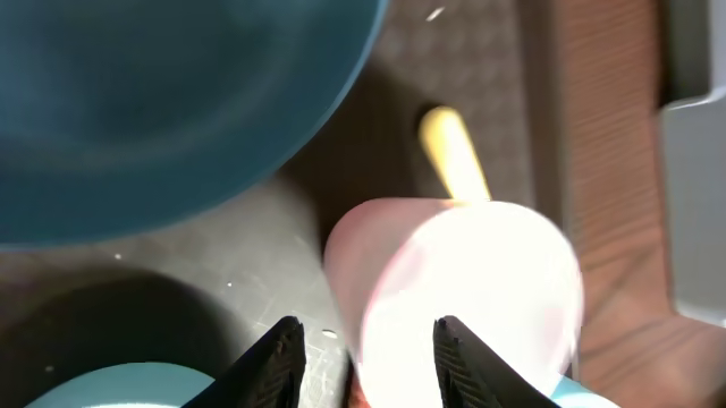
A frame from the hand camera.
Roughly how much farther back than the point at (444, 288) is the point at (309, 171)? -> 6.3 centimetres
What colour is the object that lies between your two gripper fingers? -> Pale pink.
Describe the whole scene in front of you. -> Your black gripper fingers reach in from the bottom of the view toward a pale pink, rounded object that looks like a cup. A large dark teal dish fills the upper left, another teal rim shows at the lower left, and a yellow stick-like item pokes out behind the pink object. They sit on a speckled grey surface, with a reddish-brown area and a grey object off to the right.
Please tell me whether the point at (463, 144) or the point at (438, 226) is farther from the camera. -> The point at (463, 144)
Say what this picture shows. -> Two black gripper fingers are positioned over a pale pink cup-like object, with dark teal dishware and a yellow item around it.
